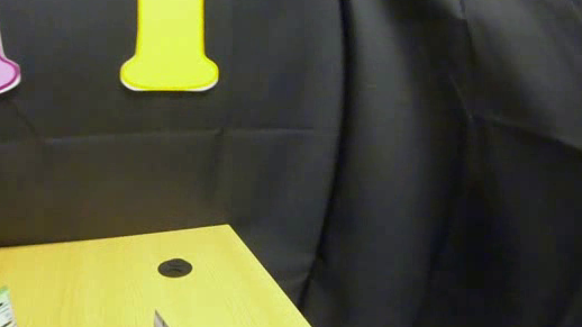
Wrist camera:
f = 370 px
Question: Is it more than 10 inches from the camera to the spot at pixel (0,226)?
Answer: yes

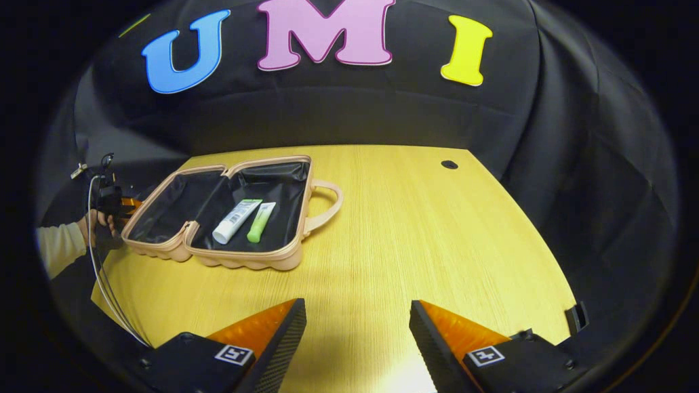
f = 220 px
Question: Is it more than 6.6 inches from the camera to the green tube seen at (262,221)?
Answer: yes

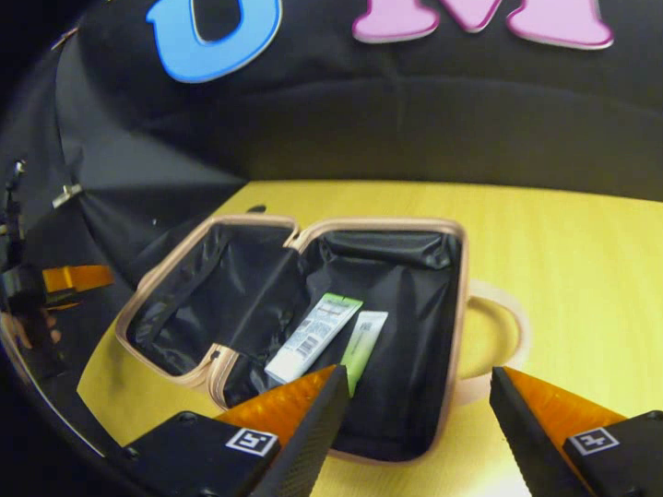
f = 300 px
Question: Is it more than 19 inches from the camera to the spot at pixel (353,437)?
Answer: no

